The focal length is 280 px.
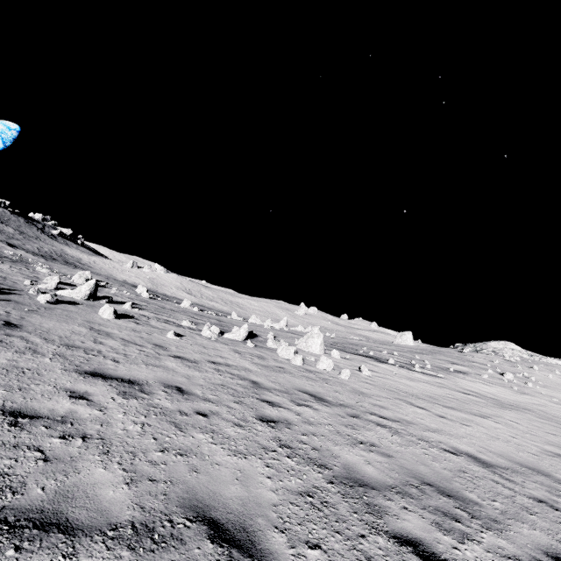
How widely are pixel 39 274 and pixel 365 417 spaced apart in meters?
27.7

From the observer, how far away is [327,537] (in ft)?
10.8

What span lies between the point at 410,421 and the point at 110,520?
807cm

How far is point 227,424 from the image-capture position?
5426mm

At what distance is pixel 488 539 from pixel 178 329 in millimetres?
13415

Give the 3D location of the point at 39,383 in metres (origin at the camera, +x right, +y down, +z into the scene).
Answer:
(-4.44, 1.90, 5.18)

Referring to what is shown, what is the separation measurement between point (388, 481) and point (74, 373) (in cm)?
656

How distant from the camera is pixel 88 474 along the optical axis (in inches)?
130

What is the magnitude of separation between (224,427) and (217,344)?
7.64 m

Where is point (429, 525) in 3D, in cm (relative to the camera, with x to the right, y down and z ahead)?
(210, 347, 397)

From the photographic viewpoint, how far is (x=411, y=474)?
5281 mm

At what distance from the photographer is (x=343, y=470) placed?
4.84m

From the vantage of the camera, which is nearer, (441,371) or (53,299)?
(53,299)

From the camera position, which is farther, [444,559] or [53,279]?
[53,279]

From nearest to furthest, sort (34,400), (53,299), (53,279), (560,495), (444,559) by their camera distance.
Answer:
(444,559) < (34,400) < (560,495) < (53,299) < (53,279)

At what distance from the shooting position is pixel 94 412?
15.4 ft

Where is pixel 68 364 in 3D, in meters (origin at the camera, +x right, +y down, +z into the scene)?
(-4.84, 1.92, 6.42)

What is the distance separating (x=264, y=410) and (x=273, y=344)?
858 centimetres

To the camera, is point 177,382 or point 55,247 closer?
point 177,382

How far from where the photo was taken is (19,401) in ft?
14.5

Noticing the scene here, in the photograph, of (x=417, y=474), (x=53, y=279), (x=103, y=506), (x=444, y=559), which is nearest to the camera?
(x=103, y=506)

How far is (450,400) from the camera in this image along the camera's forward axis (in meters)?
12.3

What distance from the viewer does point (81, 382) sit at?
18.6ft
